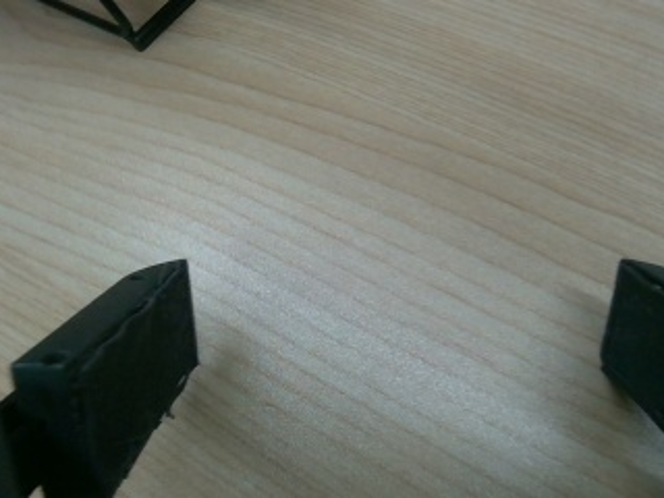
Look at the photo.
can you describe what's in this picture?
a light wood-grain surface fills most of the view, with a soft patch of glare on it. two dark gripper fingers stick in from the left and right edges with an empty gap between them. part of a thin black frame shows at the top left.
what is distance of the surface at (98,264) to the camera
around 5.2in
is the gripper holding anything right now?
no, nothing
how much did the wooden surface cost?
can't tell from the photo
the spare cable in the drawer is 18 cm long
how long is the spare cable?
18 cm
